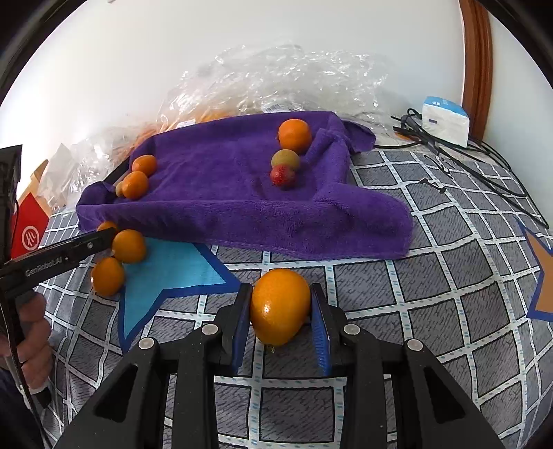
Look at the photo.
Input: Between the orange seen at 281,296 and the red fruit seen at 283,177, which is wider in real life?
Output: orange
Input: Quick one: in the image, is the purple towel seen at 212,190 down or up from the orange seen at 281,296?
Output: up
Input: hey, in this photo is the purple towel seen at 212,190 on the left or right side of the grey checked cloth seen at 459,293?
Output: left
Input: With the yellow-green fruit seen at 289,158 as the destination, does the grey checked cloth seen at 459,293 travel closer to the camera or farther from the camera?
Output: farther
